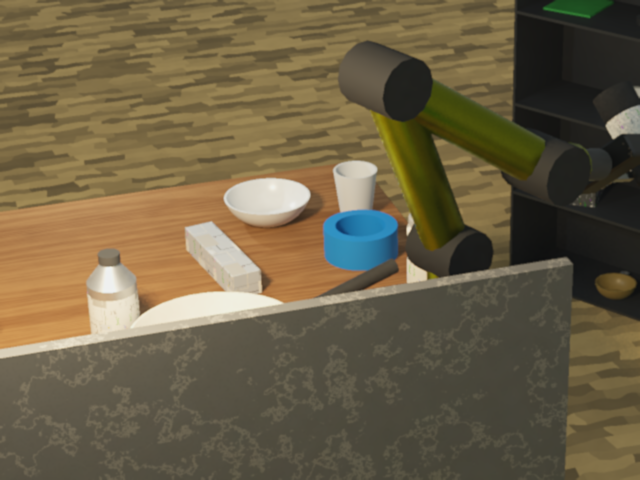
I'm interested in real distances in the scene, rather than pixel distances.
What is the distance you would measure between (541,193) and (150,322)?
0.581m

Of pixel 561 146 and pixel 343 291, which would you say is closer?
pixel 561 146

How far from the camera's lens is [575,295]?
373.3cm

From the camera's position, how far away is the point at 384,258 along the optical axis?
2.534 m

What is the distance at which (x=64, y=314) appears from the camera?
7.991ft

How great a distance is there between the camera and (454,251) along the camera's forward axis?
2.137 meters

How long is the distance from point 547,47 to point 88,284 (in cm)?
167.0

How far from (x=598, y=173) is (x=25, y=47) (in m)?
3.398

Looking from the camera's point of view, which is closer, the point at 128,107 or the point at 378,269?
the point at 378,269

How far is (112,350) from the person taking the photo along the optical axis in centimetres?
194.2

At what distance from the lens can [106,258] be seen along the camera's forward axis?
2285 mm

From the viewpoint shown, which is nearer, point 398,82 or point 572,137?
point 398,82

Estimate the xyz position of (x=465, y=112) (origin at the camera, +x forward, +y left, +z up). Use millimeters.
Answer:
(2046, -175, 153)

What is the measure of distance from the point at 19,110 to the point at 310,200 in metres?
2.268

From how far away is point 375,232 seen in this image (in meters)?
2.598

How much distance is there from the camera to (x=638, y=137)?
7.420 ft

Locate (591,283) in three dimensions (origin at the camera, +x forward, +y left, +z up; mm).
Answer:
(3781, -602, -97)
